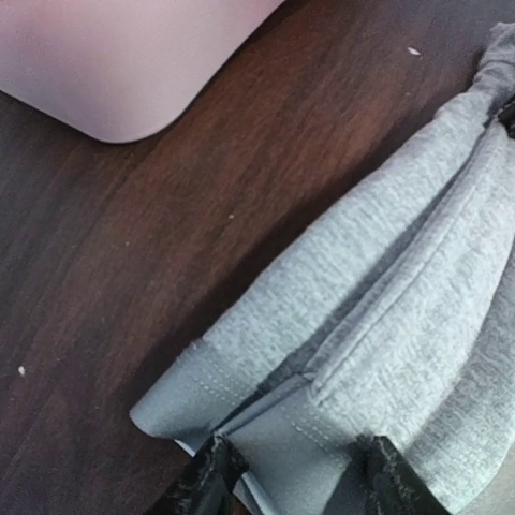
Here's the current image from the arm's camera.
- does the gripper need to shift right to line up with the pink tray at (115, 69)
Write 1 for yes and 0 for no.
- 0
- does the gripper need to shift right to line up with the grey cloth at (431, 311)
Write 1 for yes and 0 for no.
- 1
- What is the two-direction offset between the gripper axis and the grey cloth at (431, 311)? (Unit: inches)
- The gripper should go 1.5 in to the right and 1.4 in up.
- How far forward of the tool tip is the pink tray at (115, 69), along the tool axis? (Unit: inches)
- Approx. 1.0 in.
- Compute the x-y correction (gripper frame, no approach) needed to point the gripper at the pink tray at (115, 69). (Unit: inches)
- The sideways and vertical offset from the gripper's axis to the pink tray at (115, 69) is 1.8 in to the left and 4.0 in up.
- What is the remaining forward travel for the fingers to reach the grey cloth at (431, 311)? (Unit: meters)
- 0.020 m in the pointing direction.
